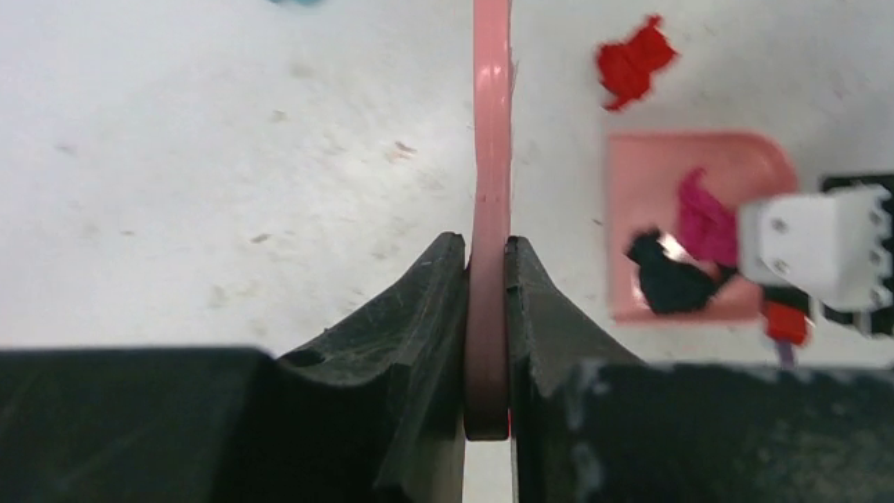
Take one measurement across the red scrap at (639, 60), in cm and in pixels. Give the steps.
Actual size ≈ 6.2 cm
Endpoints: (601, 84), (668, 43)
Size in pixels = √((668 − 601)² + (84 − 43)²) = 79 px
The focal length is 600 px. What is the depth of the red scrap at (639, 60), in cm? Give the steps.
Distance = focal length × actual size ÷ size in pixels = 600 × 6.2 ÷ 79 = 47.1 cm
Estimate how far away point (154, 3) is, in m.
0.443
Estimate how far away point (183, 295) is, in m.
0.450
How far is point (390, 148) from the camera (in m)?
0.457
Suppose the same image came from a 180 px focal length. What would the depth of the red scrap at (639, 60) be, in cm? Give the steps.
Distance = focal length × actual size ÷ size in pixels = 180 × 6.2 ÷ 79 = 14.1 cm
